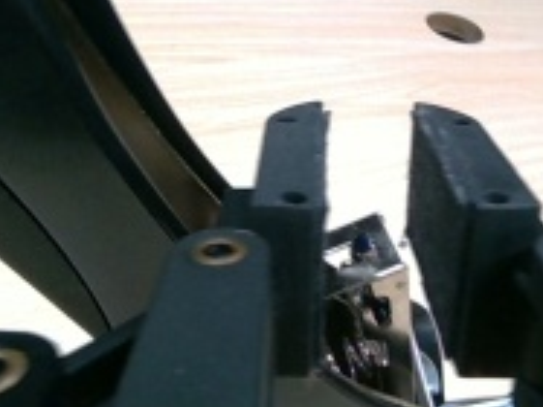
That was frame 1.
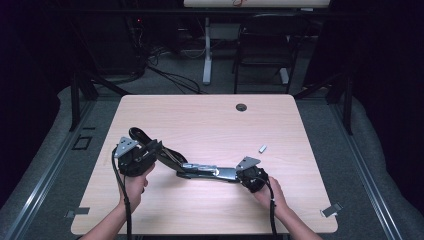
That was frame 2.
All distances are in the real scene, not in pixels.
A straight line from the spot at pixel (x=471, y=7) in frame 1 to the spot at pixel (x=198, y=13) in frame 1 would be 10 in long.
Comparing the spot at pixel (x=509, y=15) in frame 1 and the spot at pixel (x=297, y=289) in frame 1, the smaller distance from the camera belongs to the spot at pixel (x=297, y=289) in frame 1.
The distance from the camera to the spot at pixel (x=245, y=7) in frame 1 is 18 in.
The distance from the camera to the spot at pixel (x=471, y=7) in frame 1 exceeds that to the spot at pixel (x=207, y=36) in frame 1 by 4 in.
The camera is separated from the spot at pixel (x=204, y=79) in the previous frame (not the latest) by 15 in.
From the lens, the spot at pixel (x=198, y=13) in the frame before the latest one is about 18 in away.
